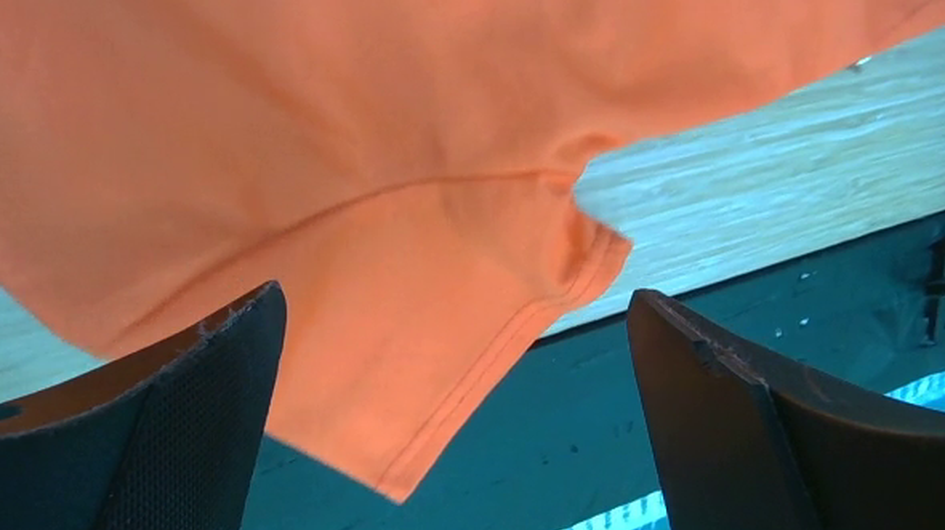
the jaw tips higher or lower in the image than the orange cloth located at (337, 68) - lower
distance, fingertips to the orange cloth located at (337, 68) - 0.103 m
